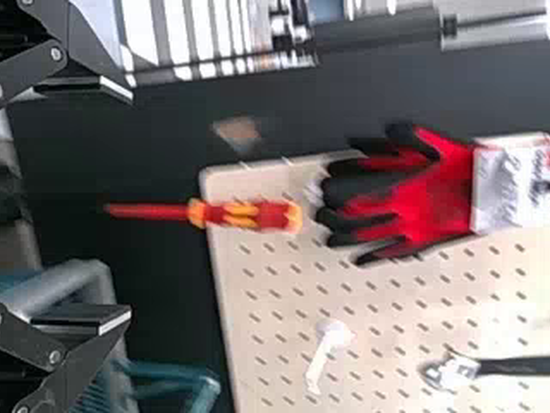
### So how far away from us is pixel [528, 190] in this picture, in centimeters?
32.4 cm

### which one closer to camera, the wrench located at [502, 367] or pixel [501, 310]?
the wrench located at [502, 367]

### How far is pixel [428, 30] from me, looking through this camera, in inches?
99.4 in

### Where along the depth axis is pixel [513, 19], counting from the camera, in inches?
91.9 in

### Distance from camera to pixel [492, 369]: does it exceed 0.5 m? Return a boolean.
false

